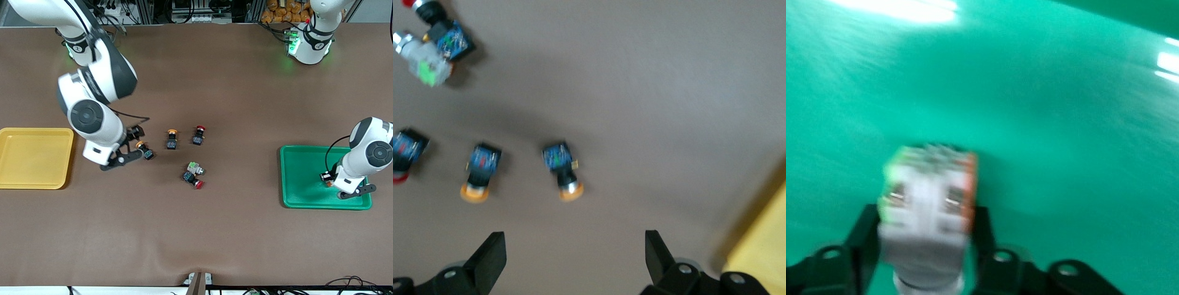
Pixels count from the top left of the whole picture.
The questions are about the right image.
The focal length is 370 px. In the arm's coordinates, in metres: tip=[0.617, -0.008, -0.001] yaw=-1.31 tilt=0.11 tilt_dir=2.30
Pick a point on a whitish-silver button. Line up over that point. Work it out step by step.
Whitish-silver button: at (927, 198)
Spot straight below the gripper: (925, 241)
Gap right in the image: about 0.007 m
Gap up in the image: about 0.033 m
Image right, in the arm's axes = (cos(yaw), sin(yaw)) = (cos(-1.31), sin(-1.31)) = (0.258, -0.966)
Image up, in the arm's axes = (-sin(yaw), cos(yaw)) = (0.966, 0.258)
Move = gap right * image right + gap up * image up = 0.007 * (0.258, -0.966) + 0.033 * (0.966, 0.258) = (0.034, 0.002) m
Target = tip + move = (0.617, -0.008) + (0.034, 0.002) = (0.651, -0.006) m
Length of the move = sqrt(0.034^2 + 0.002^2) = 0.034 m
Lined up to begin with (within 0.02 m)? 0.034 >= 0.02, so no
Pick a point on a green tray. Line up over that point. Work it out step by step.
Green tray: at (927, 42)
Spot straight below the gripper: (925, 241)
Gap right in the image: about 0.005 m
Gap up in the image: about 0.088 m
Image right, in the arm's axes = (cos(yaw), sin(yaw)) = (cos(-1.31), sin(-1.31)) = (0.258, -0.966)
Image up, in the arm's axes = (-sin(yaw), cos(yaw)) = (0.966, 0.258)
Move = gap right * image right + gap up * image up = 0.005 * (0.258, -0.966) + 0.088 * (0.966, 0.258) = (0.086, 0.018) m
Target = tip + move = (0.617, -0.008) + (0.086, 0.018) = (0.703, 0.010) m
Length of the move = sqrt(0.086^2 + 0.018^2) = 0.088 m
Lined up to begin with (within 0.02 m)? 0.088 >= 0.02, so no
